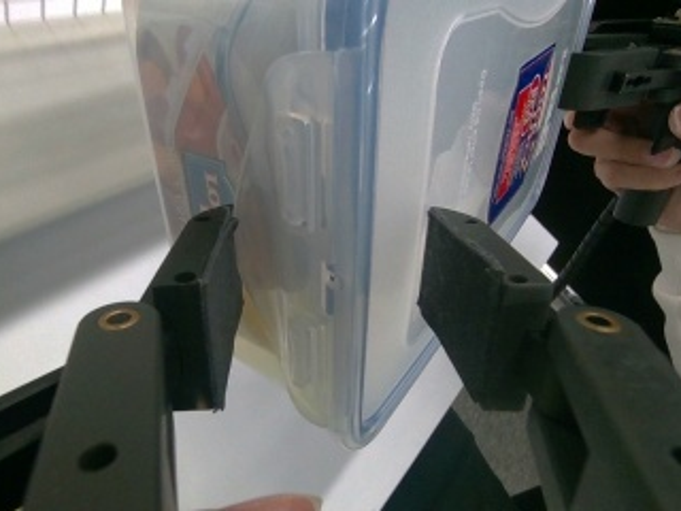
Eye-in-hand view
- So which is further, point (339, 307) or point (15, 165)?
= point (15, 165)
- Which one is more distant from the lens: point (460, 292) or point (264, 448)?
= point (264, 448)
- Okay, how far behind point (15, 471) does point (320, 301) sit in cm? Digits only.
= 5.6
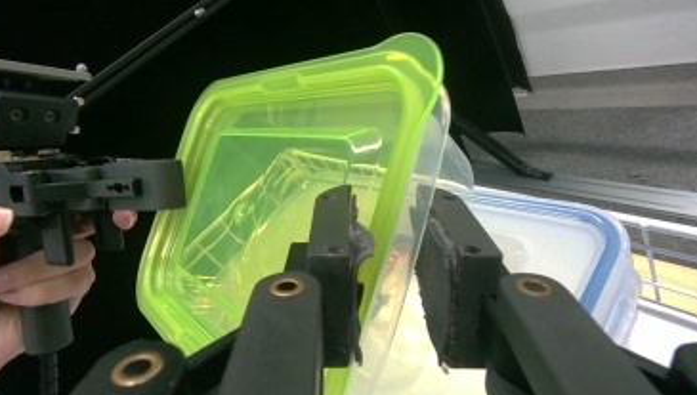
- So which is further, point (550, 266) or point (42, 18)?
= point (42, 18)
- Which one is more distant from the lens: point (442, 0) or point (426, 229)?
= point (442, 0)
